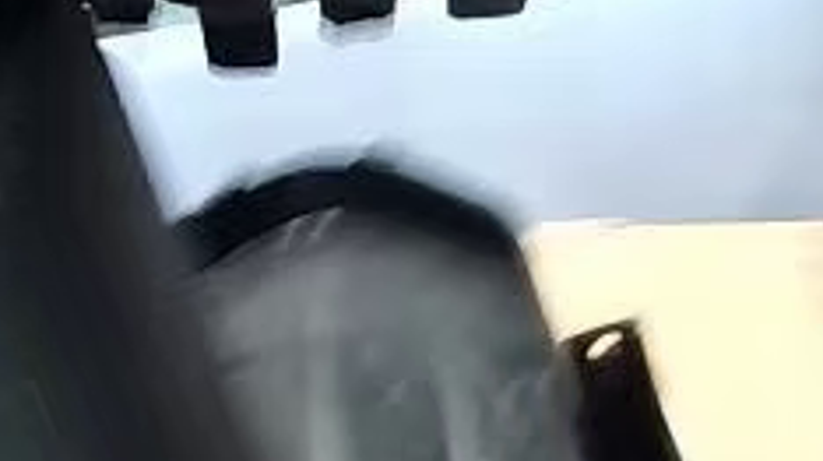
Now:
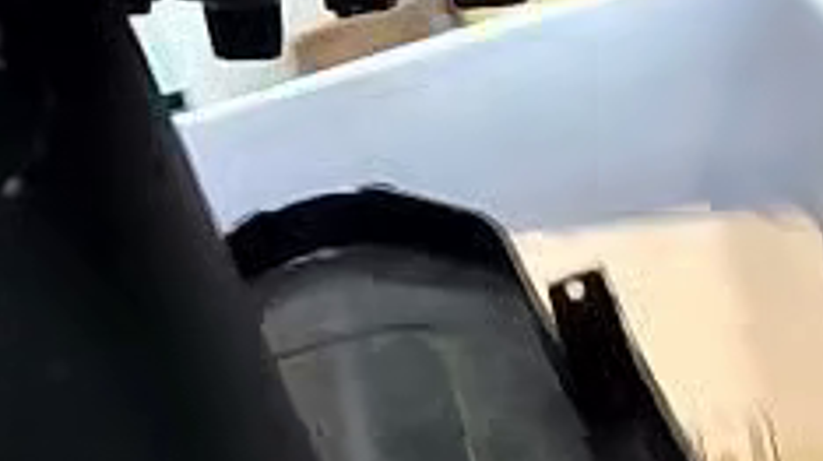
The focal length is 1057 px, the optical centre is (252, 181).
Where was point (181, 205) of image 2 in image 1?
on the gripper
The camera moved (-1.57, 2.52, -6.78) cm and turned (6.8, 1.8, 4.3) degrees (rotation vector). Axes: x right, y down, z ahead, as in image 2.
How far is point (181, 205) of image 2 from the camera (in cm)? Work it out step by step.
Same point in image 1: it moves with the camera, so can't triangulate
Depth: about 8.0 cm
